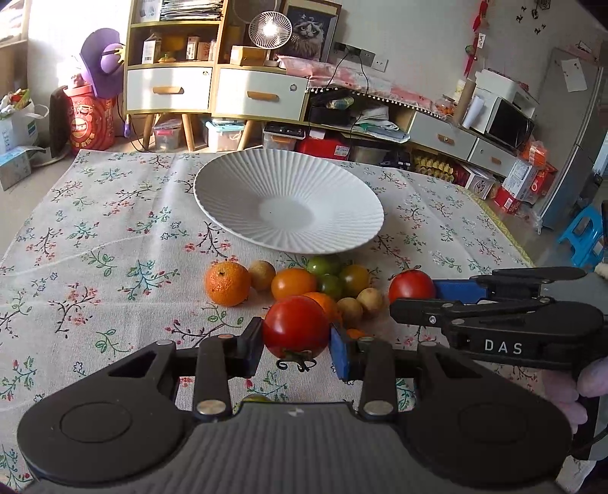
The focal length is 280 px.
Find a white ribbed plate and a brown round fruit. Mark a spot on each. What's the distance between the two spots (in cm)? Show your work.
White ribbed plate: at (288, 201), depth ≈ 34.2 cm
Brown round fruit: at (262, 271), depth ≈ 23.5 cm
Offset in the image plane ≈ 8.4 cm
Depth offset = 34.2 − 23.5 = 10.7 cm
Straight-line distance = √(offset in the image plane² + depth offset²) = √(8.4² + 10.7²) = 13.6 cm
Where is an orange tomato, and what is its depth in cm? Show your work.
Pixel: (290, 282)
Edge pixels: (271, 287), (315, 277)
Size in pixels = √((315 − 271)² + (287 − 277)²) = 45 px
True size ≈ 3.7 cm
Distance = focal length × true size ÷ size in pixels = 280 × 3.7 ÷ 45 = 23.0 cm
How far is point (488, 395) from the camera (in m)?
0.055
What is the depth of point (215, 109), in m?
1.002
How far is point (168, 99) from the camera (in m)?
0.923
